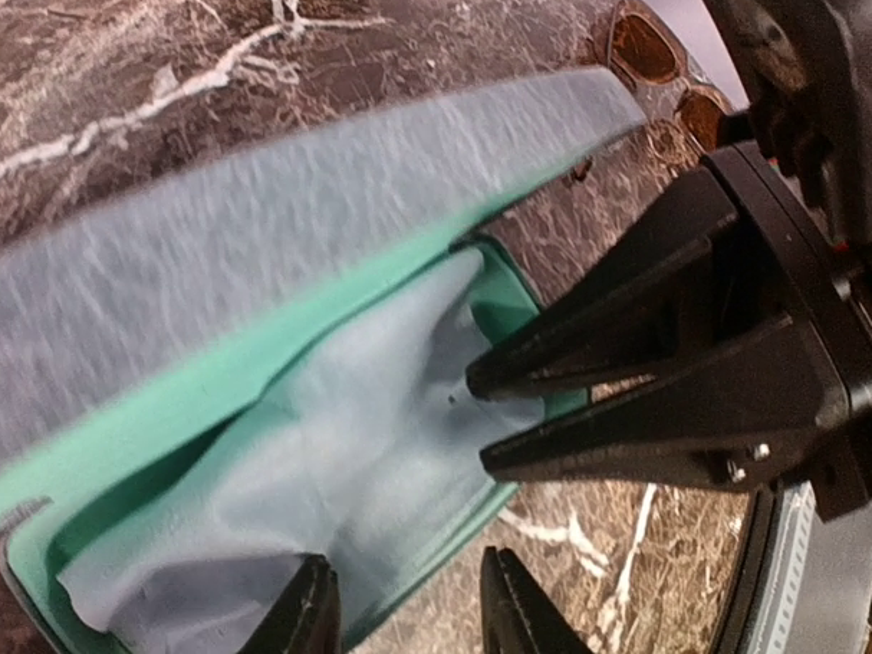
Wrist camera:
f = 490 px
<question>Please state the horizontal and vertical adjustment that aligns the gripper's axis with the light blue cloth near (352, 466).</question>
<answer>left: 14 mm, up: 6 mm</answer>
<question>Along the approach direction, how far must the gripper still advance to reach the light blue cloth?</question>
<answer>27 mm</answer>
